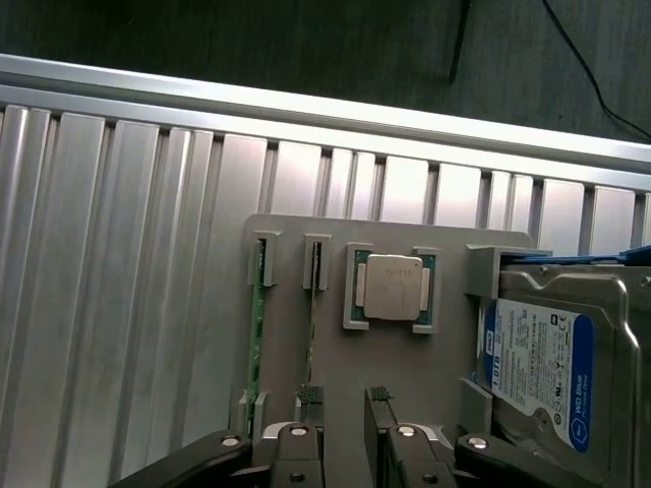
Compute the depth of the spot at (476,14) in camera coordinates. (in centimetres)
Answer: 118.8 cm.
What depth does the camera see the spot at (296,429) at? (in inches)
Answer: 4.3 in.
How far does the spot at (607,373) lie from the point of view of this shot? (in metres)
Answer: 0.158 m.
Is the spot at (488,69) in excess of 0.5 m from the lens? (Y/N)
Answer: Y.
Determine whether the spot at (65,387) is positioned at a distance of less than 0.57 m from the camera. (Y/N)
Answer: Y.
